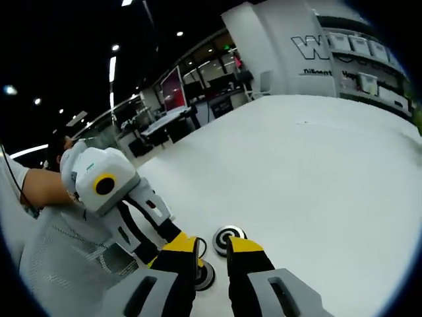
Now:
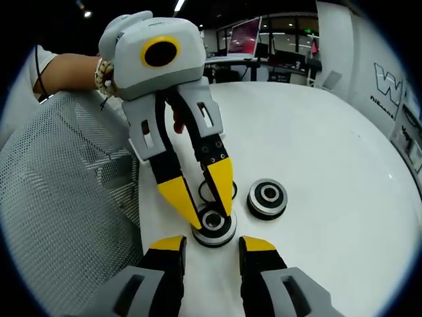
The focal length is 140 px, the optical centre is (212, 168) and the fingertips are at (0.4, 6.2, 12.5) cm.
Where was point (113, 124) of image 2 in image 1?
[96, 222]
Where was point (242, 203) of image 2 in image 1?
[213, 250]
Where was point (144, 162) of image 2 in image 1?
[132, 253]
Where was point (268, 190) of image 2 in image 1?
[225, 236]
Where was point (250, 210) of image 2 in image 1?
[219, 254]
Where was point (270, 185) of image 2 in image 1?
[225, 231]
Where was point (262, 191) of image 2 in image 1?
[220, 239]
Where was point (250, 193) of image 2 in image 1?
[213, 244]
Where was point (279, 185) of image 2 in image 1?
[233, 227]
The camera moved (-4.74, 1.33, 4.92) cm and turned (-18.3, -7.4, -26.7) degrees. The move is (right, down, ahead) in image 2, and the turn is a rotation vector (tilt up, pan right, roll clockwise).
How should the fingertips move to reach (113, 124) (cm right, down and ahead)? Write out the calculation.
Same point in image 1: (96, 222)
Lens distortion: too large to triangulate
Depth: about 20.1 cm
Right of the camera: about -18.5 cm
Down from the camera: about -8.1 cm
Offset = (right, down, depth) - fingertips = (-18.5, -8.1, 20.1) - (0.4, 6.2, 12.5) = (-18.9, -14.3, 7.6) cm
Would closing now pinch that exact spot? no
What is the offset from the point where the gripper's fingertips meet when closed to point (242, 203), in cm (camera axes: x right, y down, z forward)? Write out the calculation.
Same point in image 1: (213, 250)
Lens distortion: too large to triangulate
Depth: about 14.7 cm
Right of the camera: about 3.3 cm
Down from the camera: about 3.9 cm
Offset = (right, down, depth) - fingertips = (3.3, 3.9, 14.7) - (0.4, 6.2, 12.5) = (2.9, -2.3, 2.2) cm
Would closing now pinch that exact spot? no
